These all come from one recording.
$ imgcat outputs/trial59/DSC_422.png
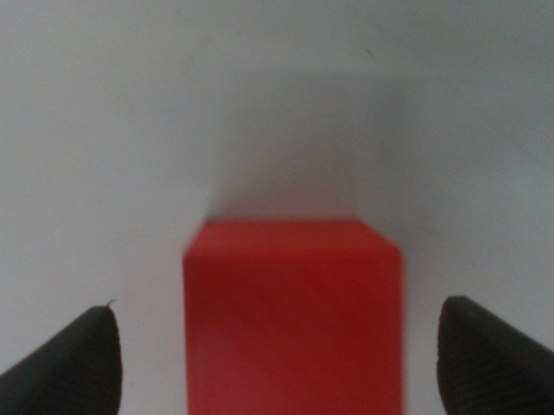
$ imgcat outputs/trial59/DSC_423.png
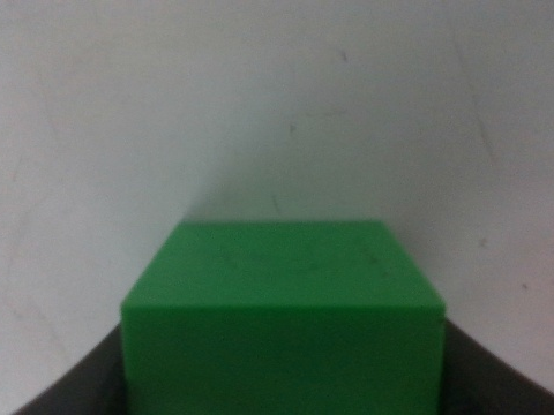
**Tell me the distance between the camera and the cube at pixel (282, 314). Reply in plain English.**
The depth is 8.5 cm.

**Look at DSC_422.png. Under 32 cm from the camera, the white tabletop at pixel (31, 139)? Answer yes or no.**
yes

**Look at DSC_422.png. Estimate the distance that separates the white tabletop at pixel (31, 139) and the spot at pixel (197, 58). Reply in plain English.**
Roughly 5.7 cm in a straight line.

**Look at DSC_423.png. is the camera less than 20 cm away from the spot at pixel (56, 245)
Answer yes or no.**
yes

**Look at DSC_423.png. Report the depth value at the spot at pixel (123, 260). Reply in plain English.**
Maybe 13.0 cm.

